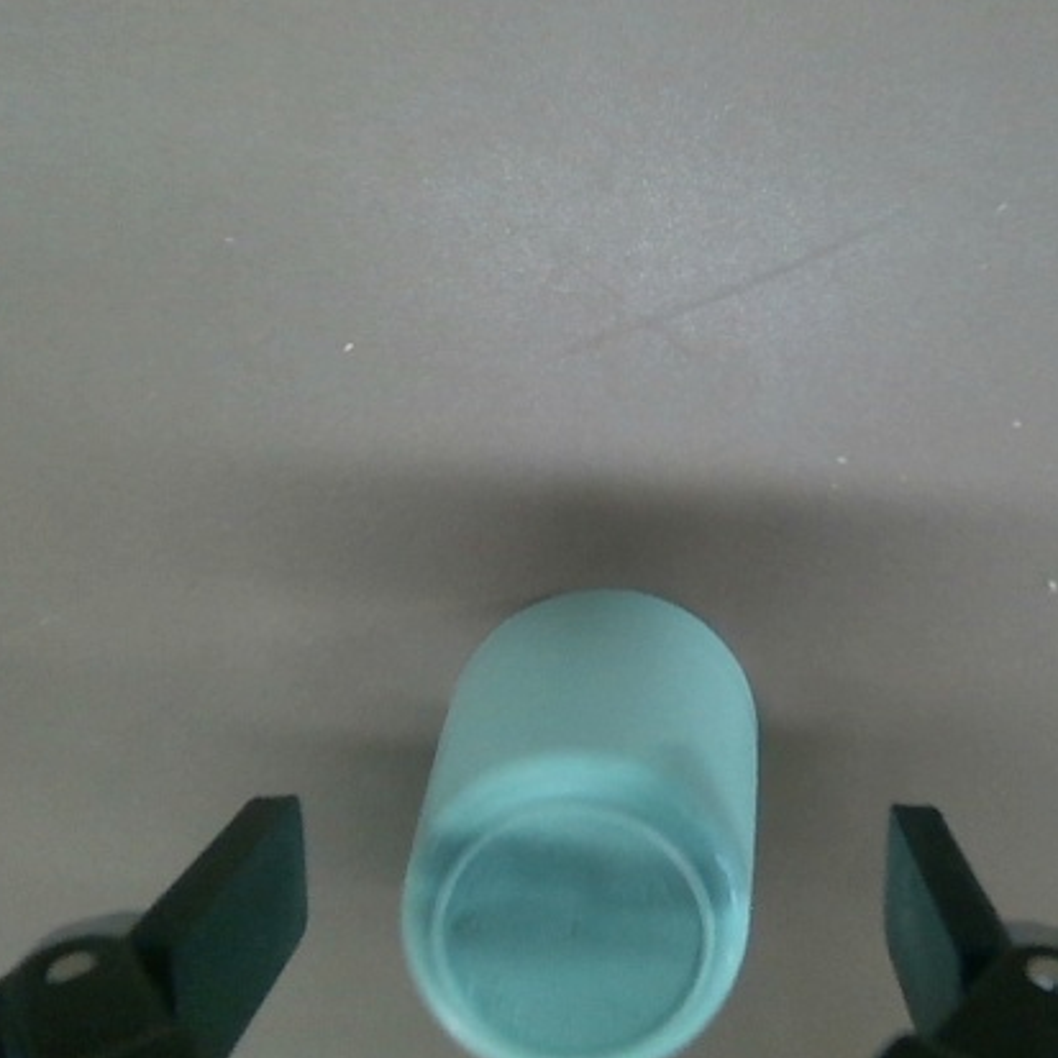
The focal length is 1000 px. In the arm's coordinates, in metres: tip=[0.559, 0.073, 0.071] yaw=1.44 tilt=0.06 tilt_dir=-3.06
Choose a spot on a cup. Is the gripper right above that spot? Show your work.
Cup: at (587, 836)
Going straight down, the gripper lands at: (604, 828)
Gap right in the picture ≈ -0.002 m
Gap up in the picture ≈ 0.004 m
Picture right, in the arm's axes = (cos(yaw), sin(yaw)) = (cos(1.44), sin(1.44)) = (0.130, 0.991)
Picture up, in the arm's axes = (-sin(yaw), cos(yaw)) = (-0.991, 0.130)
Move = gap right × picture right + gap up × picture up = -0.002 × (0.130, 0.991) + 0.004 × (-0.991, 0.130) = (-0.004, -0.001) m
Target = tip + move = (0.559, 0.073) + (-0.004, -0.001) = (0.555, 0.072) m
Length of the move = √((-0.004)² + (-0.001)²) = 0.004 m
Lined up (within 0.02 m)? 0.004 < 0.02, so yes
